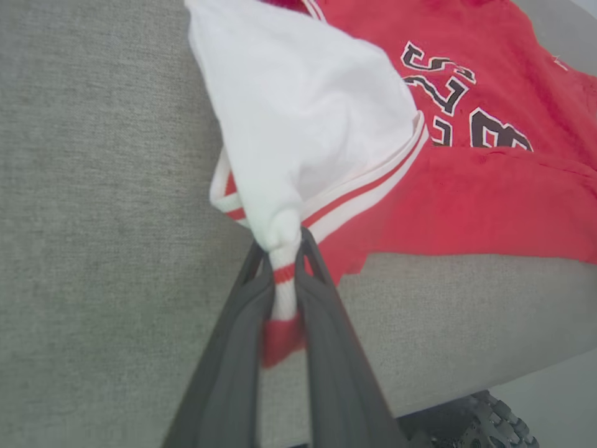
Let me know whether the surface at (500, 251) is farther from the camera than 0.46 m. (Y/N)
N

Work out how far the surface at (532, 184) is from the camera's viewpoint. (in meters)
0.245 m

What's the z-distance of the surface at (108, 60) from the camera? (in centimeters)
14.7 cm

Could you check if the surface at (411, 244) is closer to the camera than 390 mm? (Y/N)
Y

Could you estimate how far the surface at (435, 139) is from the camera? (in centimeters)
21.6 cm

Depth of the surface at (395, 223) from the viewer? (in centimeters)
19.4 cm

